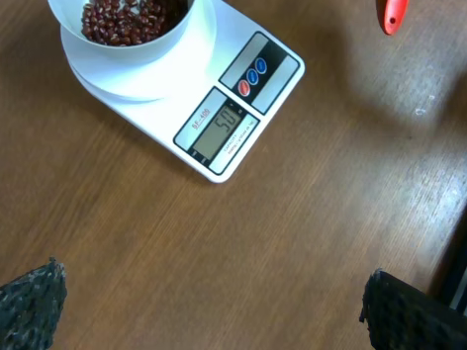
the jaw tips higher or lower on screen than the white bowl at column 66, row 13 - lower
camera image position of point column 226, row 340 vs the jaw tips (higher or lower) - lower
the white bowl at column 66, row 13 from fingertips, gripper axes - 0.124m to the left, 0.075m up, 0.218m forward
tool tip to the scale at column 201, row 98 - 0.231m
